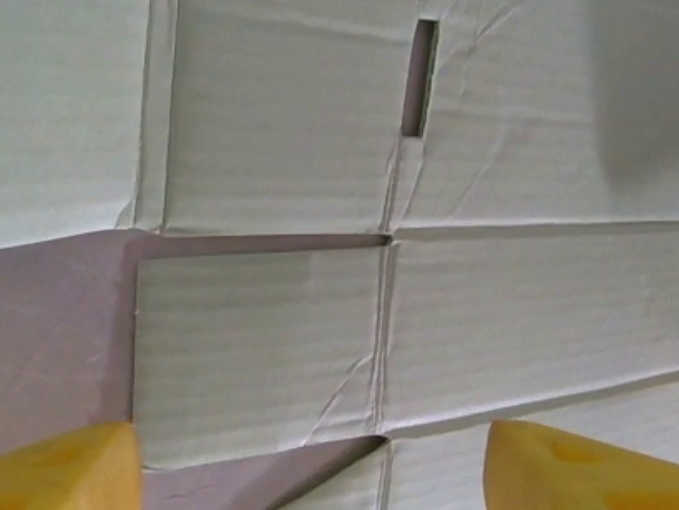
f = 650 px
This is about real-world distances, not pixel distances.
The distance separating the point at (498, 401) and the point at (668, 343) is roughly 5.8 centimetres.
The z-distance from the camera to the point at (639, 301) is 16.2 centimetres.
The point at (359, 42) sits 10.5 centimetres from the camera.
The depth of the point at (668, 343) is 17.2 centimetres.
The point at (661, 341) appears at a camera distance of 17.0 centimetres.
